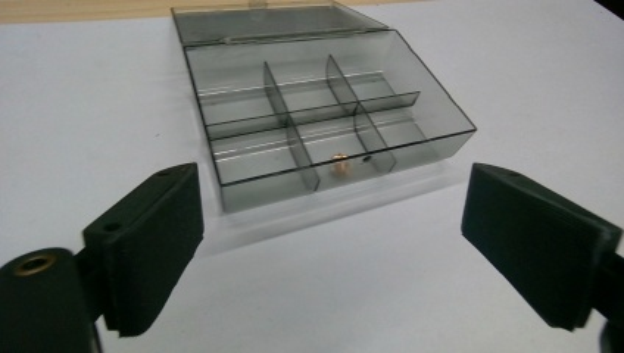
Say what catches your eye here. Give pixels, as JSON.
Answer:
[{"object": "box", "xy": [243, 116]}]

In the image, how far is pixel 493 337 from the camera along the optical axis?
193mm

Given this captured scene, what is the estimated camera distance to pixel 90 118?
0.766 feet

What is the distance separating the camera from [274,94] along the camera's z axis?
0.253 m

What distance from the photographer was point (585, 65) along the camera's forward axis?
391 mm

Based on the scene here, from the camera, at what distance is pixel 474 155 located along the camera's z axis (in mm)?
273

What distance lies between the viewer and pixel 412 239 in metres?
0.221

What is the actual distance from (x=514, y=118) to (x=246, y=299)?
0.295 metres

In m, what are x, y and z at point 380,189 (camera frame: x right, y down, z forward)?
(0.051, 0.009, 0.240)

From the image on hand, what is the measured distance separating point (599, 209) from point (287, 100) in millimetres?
274

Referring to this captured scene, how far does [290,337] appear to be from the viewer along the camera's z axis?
0.175 metres

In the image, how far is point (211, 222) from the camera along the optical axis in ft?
0.671

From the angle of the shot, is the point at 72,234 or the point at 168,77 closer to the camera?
the point at 72,234

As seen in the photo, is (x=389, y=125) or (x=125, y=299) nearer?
(x=125, y=299)

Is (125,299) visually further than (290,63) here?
No

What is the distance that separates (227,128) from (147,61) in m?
0.118

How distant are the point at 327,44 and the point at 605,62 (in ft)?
1.261

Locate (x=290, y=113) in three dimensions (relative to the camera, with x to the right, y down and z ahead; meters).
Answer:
(-0.016, -0.046, 0.235)
